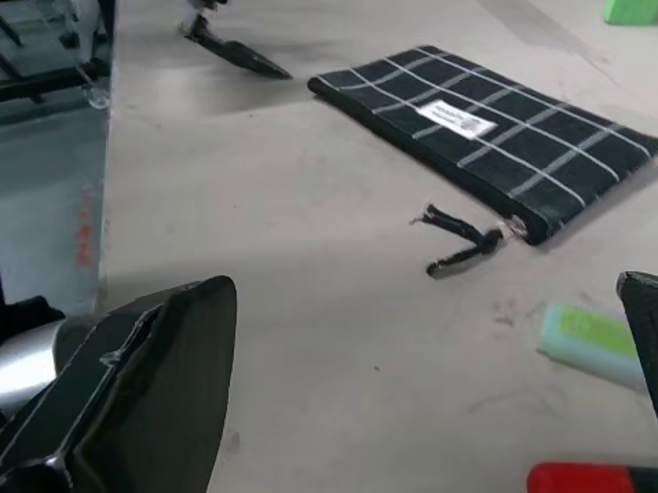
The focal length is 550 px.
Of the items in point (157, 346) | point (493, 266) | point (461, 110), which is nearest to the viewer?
point (157, 346)

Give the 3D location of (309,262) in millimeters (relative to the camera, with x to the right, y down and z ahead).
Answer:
(-10, 8, 280)

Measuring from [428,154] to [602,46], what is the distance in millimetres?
260

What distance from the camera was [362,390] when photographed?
22.4cm

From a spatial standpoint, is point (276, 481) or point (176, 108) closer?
point (276, 481)

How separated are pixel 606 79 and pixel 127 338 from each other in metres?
0.456

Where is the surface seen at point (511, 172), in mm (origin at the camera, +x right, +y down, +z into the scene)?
(106, -43, 307)

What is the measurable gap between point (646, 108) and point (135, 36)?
0.428 metres

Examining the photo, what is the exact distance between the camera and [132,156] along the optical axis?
355 millimetres

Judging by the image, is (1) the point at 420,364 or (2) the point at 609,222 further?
(2) the point at 609,222

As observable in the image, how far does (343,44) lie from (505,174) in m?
0.230

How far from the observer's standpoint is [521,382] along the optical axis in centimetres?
22.3

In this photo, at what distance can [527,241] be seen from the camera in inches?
11.19

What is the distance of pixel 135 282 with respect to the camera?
0.916 ft

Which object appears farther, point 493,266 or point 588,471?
point 493,266

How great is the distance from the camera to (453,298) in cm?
25.8

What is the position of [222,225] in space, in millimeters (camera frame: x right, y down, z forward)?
(-58, -12, 304)

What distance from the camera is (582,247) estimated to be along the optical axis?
0.923ft

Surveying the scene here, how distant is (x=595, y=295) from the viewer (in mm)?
256

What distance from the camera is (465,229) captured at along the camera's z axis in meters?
0.290

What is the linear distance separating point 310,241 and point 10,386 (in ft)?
0.529

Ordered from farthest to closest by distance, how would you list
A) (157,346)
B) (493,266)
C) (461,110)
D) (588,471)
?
1. (461,110)
2. (493,266)
3. (588,471)
4. (157,346)

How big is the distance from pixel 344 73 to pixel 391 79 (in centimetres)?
3.6
